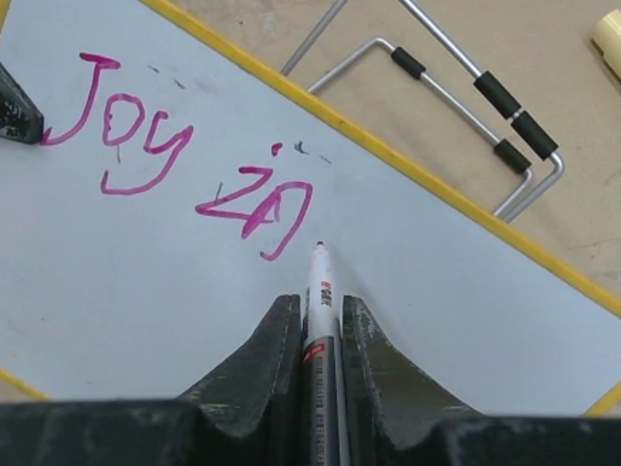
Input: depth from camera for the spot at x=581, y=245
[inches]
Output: Around 14 inches.
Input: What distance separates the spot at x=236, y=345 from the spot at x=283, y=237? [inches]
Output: Best guess: 2 inches.
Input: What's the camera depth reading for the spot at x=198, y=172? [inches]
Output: 9 inches from the camera.
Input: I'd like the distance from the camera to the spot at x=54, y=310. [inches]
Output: The spot at x=54, y=310 sits about 10 inches away.
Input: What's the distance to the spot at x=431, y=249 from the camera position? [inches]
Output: It's 9 inches away.
